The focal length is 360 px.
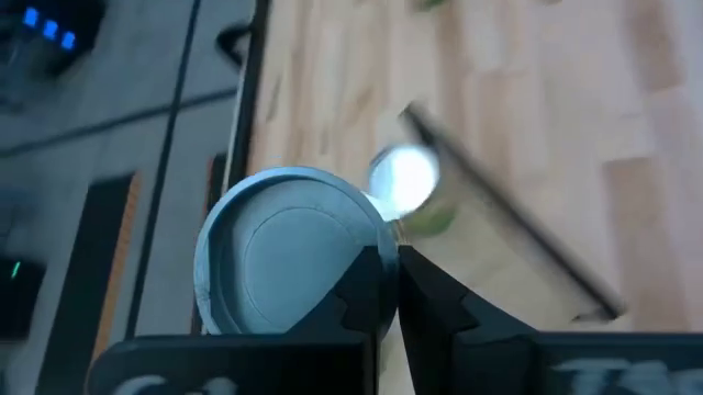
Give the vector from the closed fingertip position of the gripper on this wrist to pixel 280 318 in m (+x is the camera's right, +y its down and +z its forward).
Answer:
(-0.033, 0.018, 0.001)

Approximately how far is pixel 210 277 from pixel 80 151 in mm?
3091

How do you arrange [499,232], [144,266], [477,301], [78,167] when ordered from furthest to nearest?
1. [78,167]
2. [144,266]
3. [499,232]
4. [477,301]

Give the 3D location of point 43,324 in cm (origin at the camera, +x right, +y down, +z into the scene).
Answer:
(-186.2, 73.6, 210.4)

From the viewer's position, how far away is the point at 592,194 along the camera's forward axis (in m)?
0.378

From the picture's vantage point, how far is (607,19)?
42.4 centimetres

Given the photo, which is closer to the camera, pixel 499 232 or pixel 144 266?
pixel 499 232

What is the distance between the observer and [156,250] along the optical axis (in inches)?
74.37

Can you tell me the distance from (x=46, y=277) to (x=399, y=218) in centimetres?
280.9

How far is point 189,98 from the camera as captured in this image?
7.082 ft

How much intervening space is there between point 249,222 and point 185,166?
6.882 ft

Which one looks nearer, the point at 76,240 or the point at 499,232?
the point at 499,232

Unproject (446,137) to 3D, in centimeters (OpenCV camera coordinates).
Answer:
(12.0, -8.3, 46.6)

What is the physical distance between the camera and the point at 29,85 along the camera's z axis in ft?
9.378

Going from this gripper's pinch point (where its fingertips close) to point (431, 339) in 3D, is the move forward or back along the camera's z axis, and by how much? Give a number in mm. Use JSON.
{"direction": "back", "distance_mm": 40}

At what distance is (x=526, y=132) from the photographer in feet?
1.395

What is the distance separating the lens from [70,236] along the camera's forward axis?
7.397ft

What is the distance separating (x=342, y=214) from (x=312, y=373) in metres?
0.074

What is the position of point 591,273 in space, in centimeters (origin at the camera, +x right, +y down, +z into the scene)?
(24.0, 7.4, 35.7)

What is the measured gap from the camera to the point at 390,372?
363 millimetres

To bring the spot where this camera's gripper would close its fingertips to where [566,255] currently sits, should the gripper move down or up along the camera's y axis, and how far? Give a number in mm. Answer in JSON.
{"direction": "down", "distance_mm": 38}

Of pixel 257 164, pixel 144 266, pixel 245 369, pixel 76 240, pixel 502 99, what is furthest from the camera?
pixel 76 240

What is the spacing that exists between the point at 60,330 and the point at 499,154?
2.579 m

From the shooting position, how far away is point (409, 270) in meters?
0.087

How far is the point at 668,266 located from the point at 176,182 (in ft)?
6.895

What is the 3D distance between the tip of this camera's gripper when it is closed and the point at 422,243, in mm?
291

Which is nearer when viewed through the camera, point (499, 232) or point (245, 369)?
point (245, 369)
